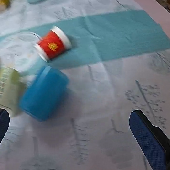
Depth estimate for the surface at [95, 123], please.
Approximately 11.5 inches

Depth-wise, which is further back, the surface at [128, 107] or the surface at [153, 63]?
The surface at [153, 63]

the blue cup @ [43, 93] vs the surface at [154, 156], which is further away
The blue cup @ [43, 93]

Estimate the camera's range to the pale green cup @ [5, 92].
Approximately 10.9 inches

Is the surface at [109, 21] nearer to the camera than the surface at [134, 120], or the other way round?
The surface at [134, 120]

